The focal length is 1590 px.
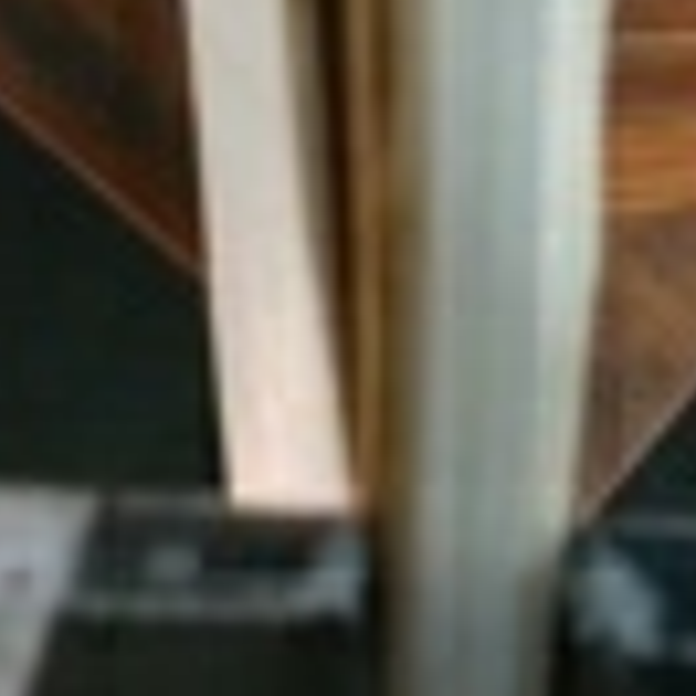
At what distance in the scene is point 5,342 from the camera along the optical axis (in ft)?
2.150

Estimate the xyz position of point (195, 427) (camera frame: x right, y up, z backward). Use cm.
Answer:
(-6.3, -3.3, -65.9)

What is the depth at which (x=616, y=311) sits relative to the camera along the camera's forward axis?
15.40 inches

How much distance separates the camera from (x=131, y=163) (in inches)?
15.73

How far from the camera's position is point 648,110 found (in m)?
0.289

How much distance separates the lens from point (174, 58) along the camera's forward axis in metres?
0.396

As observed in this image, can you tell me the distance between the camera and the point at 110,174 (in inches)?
15.74

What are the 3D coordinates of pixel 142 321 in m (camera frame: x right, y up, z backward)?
(-0.084, 0.011, -0.651)

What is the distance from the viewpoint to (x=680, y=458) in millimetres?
610

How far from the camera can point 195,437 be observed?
2.164 ft

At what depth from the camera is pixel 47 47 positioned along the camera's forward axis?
15.51 inches
